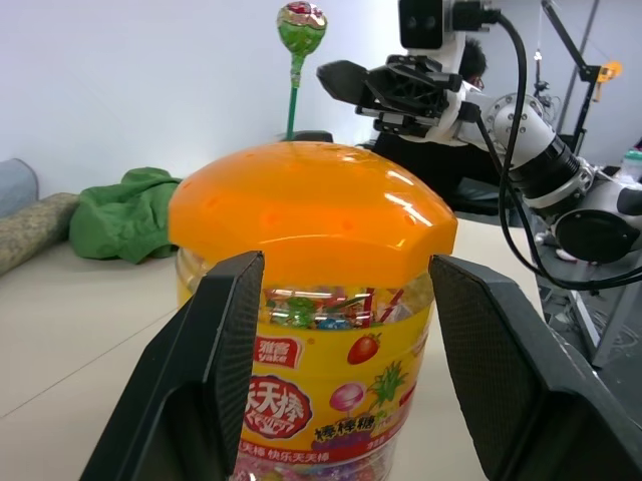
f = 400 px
How far is the point at (565,359) from me, looking through this camera? -> Roughly 2.4 in.
How far is the point at (533,341) from me, looking through this camera? -> Roughly 2.5 in.
How far is the point at (570,356) from me, looking through this camera? -> Roughly 2.4 in.
